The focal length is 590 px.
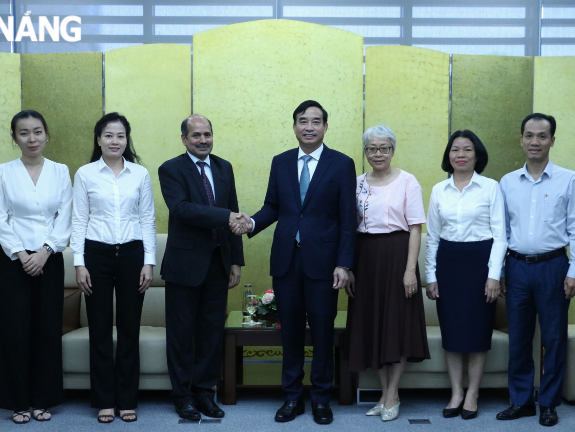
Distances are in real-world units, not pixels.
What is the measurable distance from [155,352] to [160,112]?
1893 millimetres

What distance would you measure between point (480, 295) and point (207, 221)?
1.55m

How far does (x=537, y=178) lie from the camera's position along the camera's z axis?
130 inches

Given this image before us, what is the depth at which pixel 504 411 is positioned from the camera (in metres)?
3.33

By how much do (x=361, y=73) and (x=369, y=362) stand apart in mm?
2245

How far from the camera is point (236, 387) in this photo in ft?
11.8

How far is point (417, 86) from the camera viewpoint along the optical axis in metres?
4.56

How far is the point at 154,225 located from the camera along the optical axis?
10.7 ft

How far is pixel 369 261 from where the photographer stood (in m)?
3.25

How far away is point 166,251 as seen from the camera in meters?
3.28

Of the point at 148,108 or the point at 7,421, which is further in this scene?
the point at 148,108

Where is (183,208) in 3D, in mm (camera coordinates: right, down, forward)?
(-549, -40, 3131)

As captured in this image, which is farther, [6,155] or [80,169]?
[6,155]

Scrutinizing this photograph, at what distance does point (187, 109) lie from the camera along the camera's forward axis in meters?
4.51

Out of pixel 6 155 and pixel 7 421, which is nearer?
pixel 7 421

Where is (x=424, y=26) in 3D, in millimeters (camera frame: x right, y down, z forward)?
(1124, -1557, 4893)

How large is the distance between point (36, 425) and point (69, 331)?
648 millimetres

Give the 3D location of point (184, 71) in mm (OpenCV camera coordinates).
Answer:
(-781, -1094, 4492)

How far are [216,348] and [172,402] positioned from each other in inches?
21.8

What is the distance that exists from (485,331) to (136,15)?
142 inches

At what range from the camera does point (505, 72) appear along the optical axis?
4.60 metres
